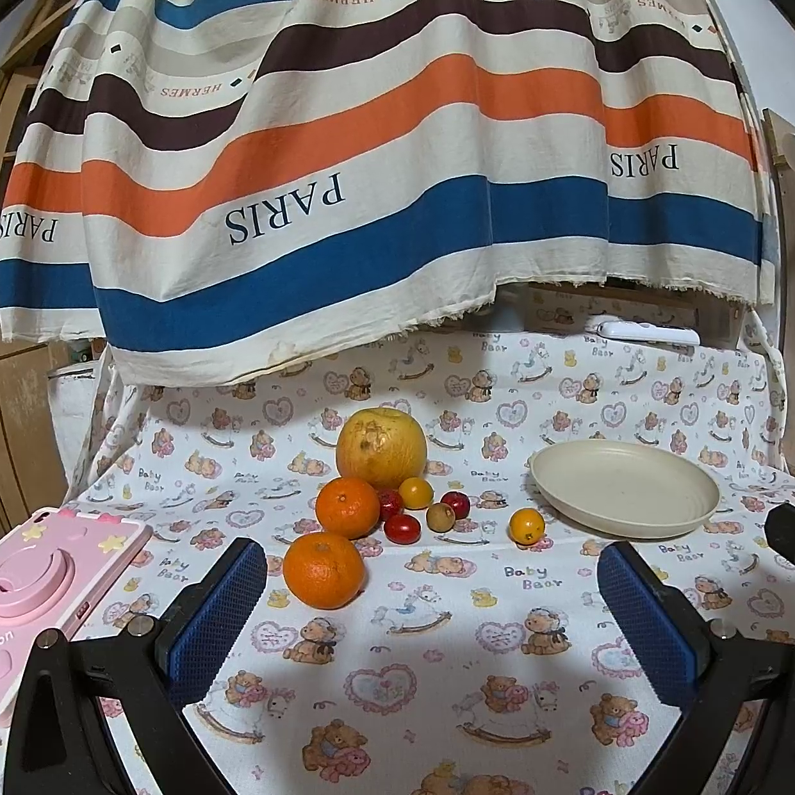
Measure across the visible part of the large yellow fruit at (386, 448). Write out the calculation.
Physical size: about 8.3 cm
Edges: (336, 448), (426, 448)
Size in pixels = 426 - 336 = 90 px
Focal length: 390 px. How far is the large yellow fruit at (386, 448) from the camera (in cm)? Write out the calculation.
Depth = focal length * physical size / size in pixels = 390 * 8.3 / 90 = 36.0 cm
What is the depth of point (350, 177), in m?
0.32
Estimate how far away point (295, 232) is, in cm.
32.8
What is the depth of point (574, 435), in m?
0.45
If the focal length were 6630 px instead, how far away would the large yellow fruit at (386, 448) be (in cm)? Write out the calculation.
Depth = focal length * physical size / size in pixels = 6630 * 8.3 / 90 = 611.4 cm
